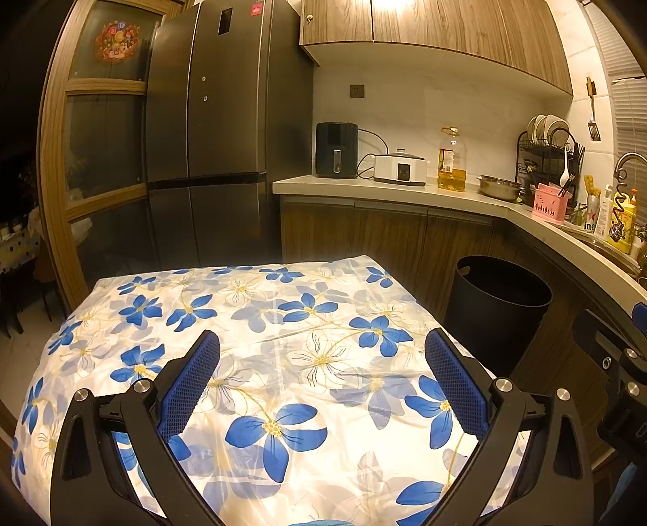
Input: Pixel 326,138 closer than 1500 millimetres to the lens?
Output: yes
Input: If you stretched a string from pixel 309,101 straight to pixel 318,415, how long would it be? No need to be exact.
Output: approx. 1513 millimetres
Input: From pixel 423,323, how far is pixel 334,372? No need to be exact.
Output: approx. 205 millimetres
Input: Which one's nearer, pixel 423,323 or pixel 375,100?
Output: pixel 423,323
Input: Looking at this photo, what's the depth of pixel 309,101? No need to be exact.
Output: approx. 1248 millimetres
